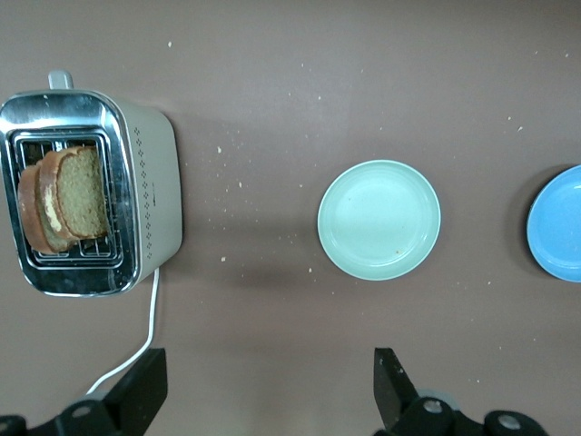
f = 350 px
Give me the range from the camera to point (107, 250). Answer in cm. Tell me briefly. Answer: It's about 43.1 centimetres away.
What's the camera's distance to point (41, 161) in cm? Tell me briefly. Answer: Estimated at 40.0 centimetres.
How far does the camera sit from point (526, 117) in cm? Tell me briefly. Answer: Maybe 55.5 centimetres.
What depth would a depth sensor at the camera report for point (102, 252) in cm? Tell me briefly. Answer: Somewhere near 43.1 centimetres.
